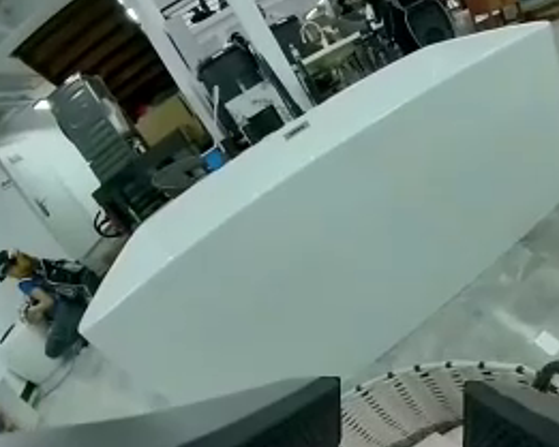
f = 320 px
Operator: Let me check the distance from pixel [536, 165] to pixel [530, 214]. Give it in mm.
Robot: 159mm
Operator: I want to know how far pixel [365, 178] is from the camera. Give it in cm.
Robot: 66.9cm
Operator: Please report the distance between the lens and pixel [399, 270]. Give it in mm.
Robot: 757mm
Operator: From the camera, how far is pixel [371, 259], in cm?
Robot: 73.4cm
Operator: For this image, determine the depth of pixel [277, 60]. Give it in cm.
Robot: 338.0cm
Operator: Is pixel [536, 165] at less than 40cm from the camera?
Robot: No
